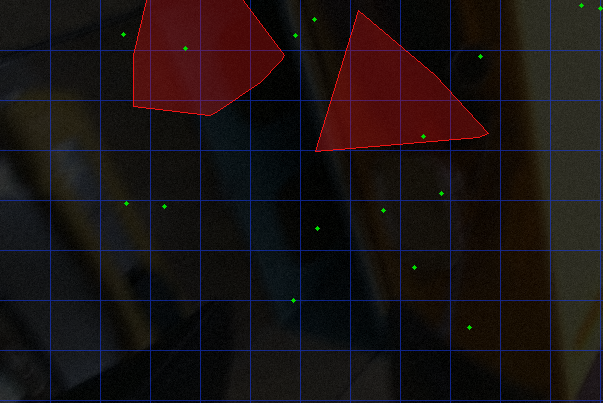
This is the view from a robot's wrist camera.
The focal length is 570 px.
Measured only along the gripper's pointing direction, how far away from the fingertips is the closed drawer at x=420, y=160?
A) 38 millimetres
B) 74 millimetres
A) 38 millimetres
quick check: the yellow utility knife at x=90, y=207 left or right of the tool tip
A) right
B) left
B) left
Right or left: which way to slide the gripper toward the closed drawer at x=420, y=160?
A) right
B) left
A) right
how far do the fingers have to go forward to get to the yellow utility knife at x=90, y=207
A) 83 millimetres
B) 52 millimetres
B) 52 millimetres
